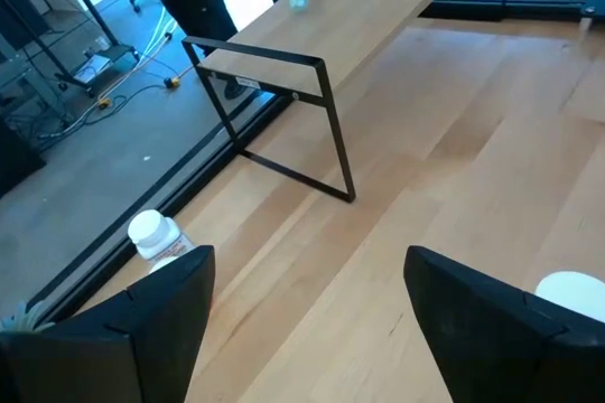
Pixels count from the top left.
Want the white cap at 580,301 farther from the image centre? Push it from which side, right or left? left
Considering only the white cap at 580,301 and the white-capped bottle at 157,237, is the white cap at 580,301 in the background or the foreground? the foreground
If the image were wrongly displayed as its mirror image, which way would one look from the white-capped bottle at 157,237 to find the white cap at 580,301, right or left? left
